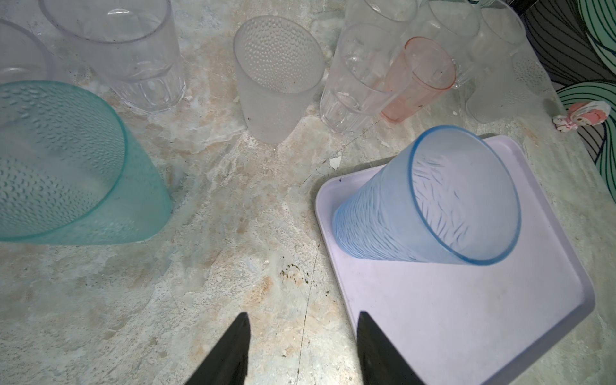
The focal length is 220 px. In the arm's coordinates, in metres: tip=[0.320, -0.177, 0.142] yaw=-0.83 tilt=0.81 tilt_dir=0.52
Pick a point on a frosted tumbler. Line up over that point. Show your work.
Frosted tumbler: pixel (411, 195)
Spot straight below the gripper: (270, 295)
Error right in the picture ≈ 0.060 m
Error up in the picture ≈ 0.057 m
Picture right, in the arm's axes = (cos(yaw), sin(yaw)) = (cos(-0.83), sin(-0.83)) = (0.675, -0.738)
Picture up, in the arm's axes = (-sin(yaw), cos(yaw)) = (0.738, 0.675)
Move = error right × picture right + error up × picture up = 0.060 × (0.675, -0.738) + 0.057 × (0.738, 0.675) = (0.083, -0.006) m
New position = tip + move = (0.320, -0.177) + (0.083, -0.006) = (0.403, -0.183) m
Length of the move = √(0.083² + (-0.006)²) = 0.083 m
Lined up already (within 0.02 m)? 0.083 ≥ 0.02, so no
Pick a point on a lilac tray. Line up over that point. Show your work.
Lilac tray: pixel (471, 322)
Spot straight below the gripper: (270, 295)
Error right in the picture ≈ 0.248 m
Error up in the picture ≈ -0.034 m
Picture right, in the arm's axes = (cos(yaw), sin(yaw)) = (cos(-0.83), sin(-0.83)) = (0.675, -0.738)
Picture up, in the arm's axes = (-sin(yaw), cos(yaw)) = (0.738, 0.675)
Move = error right × picture right + error up × picture up = 0.248 × (0.675, -0.738) + (-0.034) × (0.738, 0.675) = (0.142, -0.206) m
New position = tip + move = (0.320, -0.177) + (0.142, -0.206) = (0.462, -0.383) m
Length of the move = √(0.142² + (-0.206)²) = 0.250 m
Lined up already (within 0.02 m)? 0.250 ≥ 0.02, so no
